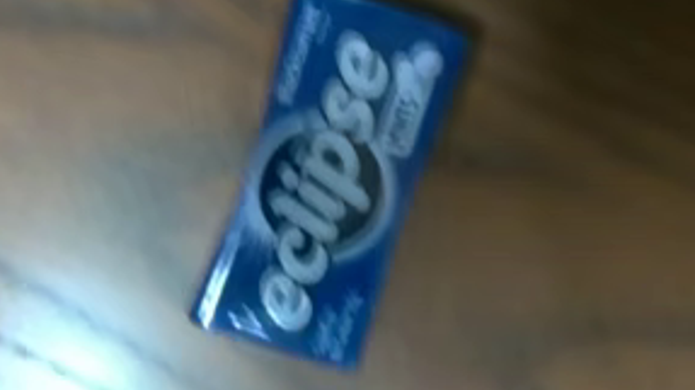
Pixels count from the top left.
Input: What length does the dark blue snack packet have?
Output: It's about 7.6 cm long.
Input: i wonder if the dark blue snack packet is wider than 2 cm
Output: yes
